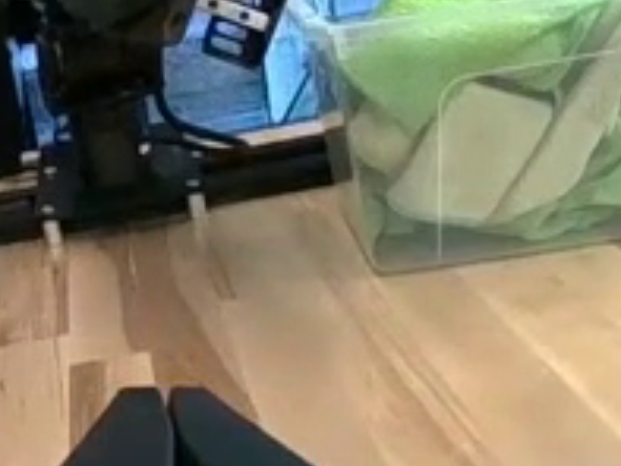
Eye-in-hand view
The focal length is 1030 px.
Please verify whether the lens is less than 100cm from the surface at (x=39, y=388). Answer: yes
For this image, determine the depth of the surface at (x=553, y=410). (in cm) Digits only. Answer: 46.4
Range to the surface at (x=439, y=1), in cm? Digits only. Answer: 60.9
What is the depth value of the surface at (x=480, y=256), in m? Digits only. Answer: 0.620
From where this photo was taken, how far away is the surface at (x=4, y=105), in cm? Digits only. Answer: 115.9
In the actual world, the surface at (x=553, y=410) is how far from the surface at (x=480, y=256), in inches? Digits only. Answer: 6.6
